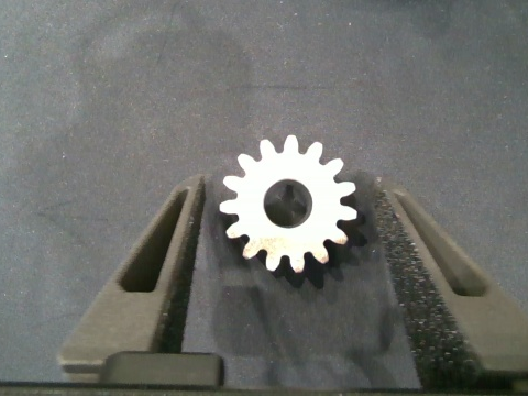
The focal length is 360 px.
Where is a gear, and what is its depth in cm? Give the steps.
Pixel: (292, 166)
Edges: (283, 148), (293, 269)
Apparent span = √((293 - 283)² + (269 - 148)²) = 121 px
Actual span ≈ 3.7 cm
Depth = focal length × actual span / apparent span = 360 × 3.7 / 121 = 11.0 cm
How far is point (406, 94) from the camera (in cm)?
13.5
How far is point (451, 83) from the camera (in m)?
0.135
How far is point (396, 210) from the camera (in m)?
0.102
